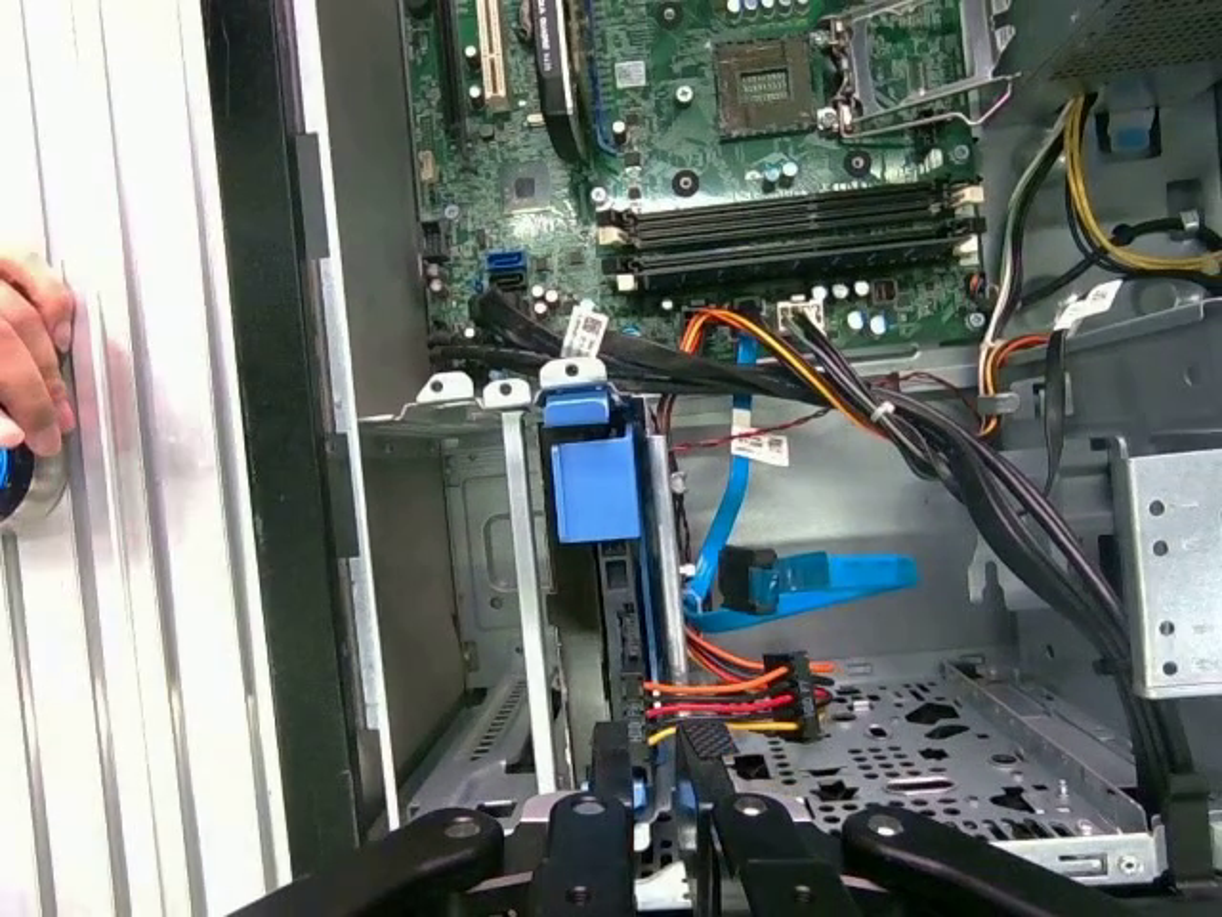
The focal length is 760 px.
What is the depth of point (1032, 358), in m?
0.28
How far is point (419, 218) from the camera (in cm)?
33.8
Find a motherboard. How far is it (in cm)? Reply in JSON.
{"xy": [638, 161], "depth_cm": 33.3}
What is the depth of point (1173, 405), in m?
0.22
